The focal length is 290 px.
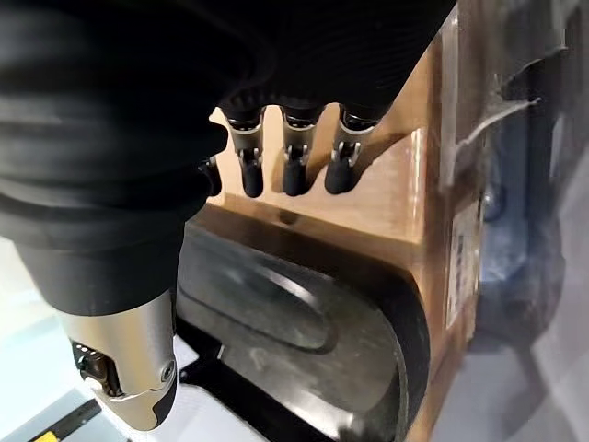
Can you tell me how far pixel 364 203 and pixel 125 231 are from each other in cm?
12.4

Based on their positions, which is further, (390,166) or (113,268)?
(390,166)

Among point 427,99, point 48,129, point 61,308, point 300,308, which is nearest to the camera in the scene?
point 48,129

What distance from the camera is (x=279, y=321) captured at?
0.699 feet

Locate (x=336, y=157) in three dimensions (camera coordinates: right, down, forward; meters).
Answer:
(0.026, -0.036, 0.135)

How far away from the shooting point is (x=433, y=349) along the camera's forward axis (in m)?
0.167

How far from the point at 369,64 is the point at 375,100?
0.046 feet

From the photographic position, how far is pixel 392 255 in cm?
15.5

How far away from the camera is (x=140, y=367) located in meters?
0.082

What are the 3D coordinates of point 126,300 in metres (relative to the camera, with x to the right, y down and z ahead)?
(-0.036, 0.015, 0.068)

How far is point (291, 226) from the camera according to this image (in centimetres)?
18.2

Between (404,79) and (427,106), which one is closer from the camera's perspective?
(404,79)

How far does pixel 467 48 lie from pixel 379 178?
73 mm

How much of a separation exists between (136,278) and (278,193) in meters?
0.126

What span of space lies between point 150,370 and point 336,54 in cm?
9.5

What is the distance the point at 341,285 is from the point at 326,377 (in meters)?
0.095

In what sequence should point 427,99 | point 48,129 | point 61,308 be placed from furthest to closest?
point 427,99
point 61,308
point 48,129

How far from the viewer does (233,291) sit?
22.7 centimetres

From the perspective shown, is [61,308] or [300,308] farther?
[300,308]

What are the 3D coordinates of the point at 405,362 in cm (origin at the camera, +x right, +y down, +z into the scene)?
(5.5, 5.6, 13.0)

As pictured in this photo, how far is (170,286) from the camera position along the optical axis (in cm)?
7.6

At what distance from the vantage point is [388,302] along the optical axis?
0.432 ft

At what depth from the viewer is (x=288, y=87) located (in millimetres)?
70
